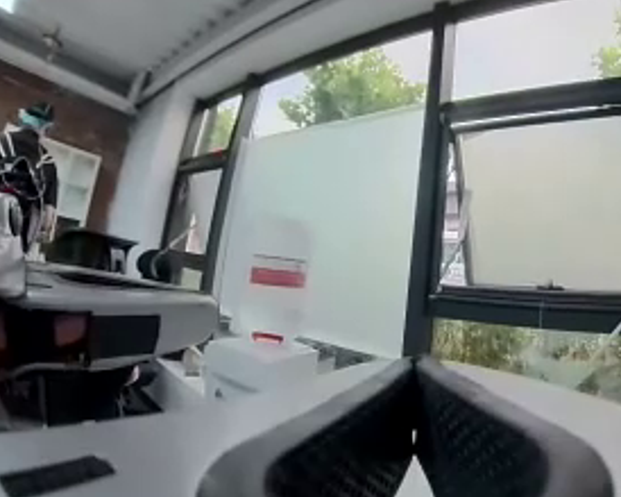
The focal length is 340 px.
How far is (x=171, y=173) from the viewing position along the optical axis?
314.1cm

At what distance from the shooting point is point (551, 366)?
104.4 cm

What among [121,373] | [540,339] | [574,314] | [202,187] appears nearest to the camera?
[121,373]

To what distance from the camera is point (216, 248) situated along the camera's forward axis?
2524 millimetres

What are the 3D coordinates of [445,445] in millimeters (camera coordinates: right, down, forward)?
(37, 61, 94)

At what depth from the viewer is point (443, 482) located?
0.094 meters

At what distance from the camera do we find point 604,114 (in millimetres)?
903

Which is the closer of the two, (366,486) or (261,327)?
(366,486)

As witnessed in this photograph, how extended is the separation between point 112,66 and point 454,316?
396.5 cm

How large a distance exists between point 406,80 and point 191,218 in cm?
210.9

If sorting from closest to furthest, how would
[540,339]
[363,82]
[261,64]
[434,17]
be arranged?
[540,339], [434,17], [363,82], [261,64]

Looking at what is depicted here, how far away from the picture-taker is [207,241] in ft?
8.416

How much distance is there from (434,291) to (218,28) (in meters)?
2.440

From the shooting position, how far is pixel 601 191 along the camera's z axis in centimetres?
94.7

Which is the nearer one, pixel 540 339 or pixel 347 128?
pixel 540 339

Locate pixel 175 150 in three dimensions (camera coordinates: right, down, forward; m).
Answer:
(-1.262, -0.847, 3.139)

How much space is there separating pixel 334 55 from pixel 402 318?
1.647 m

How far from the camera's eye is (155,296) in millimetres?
176

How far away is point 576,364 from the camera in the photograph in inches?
38.40

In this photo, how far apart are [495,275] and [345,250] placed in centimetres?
73.6

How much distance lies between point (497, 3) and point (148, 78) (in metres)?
3.436

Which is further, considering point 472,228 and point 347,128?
point 347,128

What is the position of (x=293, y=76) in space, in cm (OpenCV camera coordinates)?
(-17.0, -120.1, 229.4)
